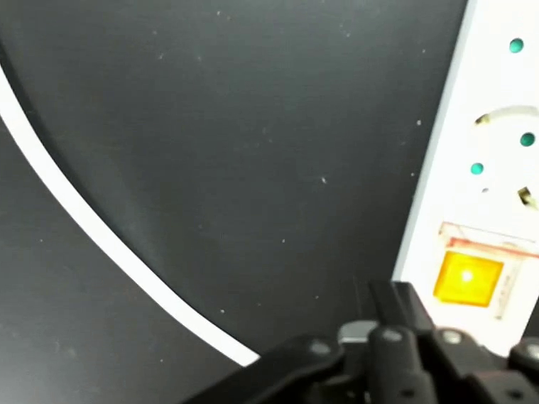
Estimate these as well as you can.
**Question:** I need the width of the yellow switch seen at column 468, row 275. Tell me briefly.
**Answer:** Around 2.1 cm across.

